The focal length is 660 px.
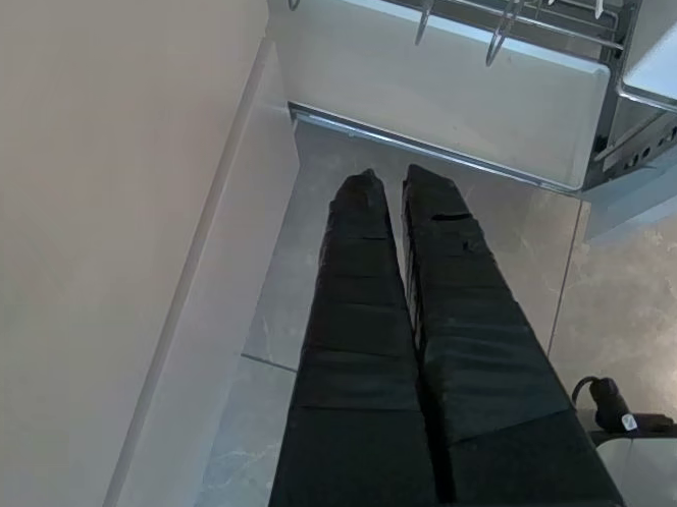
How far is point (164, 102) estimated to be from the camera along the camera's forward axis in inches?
11.57

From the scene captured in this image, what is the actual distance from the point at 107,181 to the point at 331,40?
19.48 inches

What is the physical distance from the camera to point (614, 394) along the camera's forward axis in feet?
2.243

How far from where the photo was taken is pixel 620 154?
0.655 metres

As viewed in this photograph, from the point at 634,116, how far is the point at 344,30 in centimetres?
30.9

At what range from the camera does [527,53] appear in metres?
0.697

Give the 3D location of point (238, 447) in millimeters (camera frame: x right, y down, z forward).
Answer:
(-130, 249, 863)

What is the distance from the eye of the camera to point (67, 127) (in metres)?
0.222

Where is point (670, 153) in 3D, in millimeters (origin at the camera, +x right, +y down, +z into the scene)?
(277, -84, 553)

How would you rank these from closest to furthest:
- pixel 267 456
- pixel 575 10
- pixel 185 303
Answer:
pixel 185 303 < pixel 575 10 < pixel 267 456

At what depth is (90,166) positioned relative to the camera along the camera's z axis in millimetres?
242

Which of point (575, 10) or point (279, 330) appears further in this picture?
point (279, 330)

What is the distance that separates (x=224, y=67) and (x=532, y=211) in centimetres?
61.8

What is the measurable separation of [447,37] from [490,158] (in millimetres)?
138

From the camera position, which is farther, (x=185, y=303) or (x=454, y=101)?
(x=454, y=101)

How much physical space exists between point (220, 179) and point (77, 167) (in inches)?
6.62

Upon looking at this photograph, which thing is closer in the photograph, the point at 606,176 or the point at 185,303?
the point at 185,303

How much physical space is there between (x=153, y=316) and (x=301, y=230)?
539mm

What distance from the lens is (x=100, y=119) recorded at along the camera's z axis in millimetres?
242

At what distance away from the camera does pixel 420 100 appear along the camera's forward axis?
2.296 feet

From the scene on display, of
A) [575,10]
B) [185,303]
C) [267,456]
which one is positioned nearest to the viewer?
[185,303]

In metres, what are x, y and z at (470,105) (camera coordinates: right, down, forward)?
(0.139, -0.157, 0.698)

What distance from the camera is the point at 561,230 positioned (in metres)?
0.888
